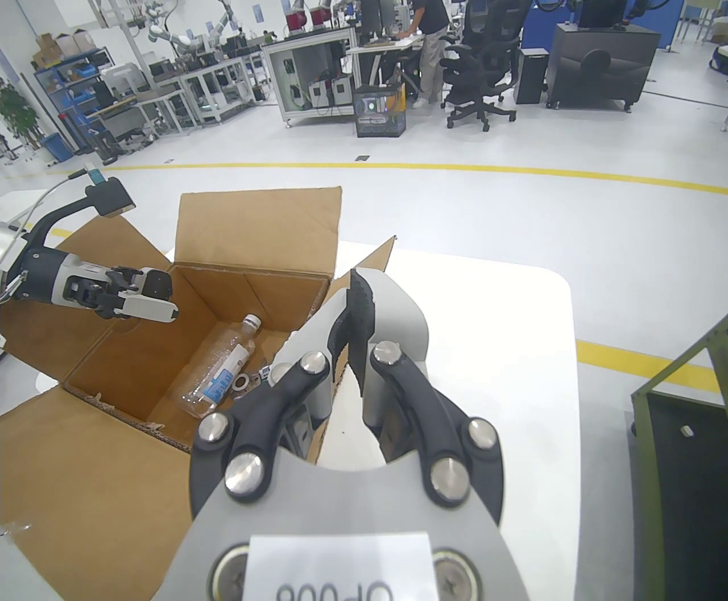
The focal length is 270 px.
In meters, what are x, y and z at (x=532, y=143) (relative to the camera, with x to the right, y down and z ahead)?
(1.389, -1.141, 2.008)

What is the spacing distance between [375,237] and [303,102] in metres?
2.70

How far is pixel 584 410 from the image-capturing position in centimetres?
83.5

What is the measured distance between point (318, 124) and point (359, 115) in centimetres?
71.3

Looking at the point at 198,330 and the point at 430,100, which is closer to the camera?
the point at 198,330

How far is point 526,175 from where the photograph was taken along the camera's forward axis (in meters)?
1.75

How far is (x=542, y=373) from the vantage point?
0.36 metres

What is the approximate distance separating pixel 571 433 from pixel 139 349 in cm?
58.7

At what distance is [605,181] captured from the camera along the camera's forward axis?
1.58 meters

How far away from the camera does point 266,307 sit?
1.455 feet

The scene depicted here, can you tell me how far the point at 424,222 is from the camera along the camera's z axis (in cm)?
161.2

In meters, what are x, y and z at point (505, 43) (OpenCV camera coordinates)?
(1.327, -2.144, 2.170)

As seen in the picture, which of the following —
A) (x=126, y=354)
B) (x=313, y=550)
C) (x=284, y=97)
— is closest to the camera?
(x=313, y=550)

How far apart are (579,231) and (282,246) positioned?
5.414 feet

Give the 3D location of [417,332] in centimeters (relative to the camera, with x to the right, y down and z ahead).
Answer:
(2.3, 1.5, 9.8)

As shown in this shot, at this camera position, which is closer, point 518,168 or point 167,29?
point 518,168

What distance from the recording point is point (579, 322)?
105.8 centimetres

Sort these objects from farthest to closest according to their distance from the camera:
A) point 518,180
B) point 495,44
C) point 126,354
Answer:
point 495,44, point 518,180, point 126,354

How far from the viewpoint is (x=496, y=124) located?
2.32m

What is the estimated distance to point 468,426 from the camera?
69mm

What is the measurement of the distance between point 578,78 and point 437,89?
1.28 meters

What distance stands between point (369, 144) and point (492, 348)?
2.46 meters

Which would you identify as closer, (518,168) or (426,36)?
(518,168)
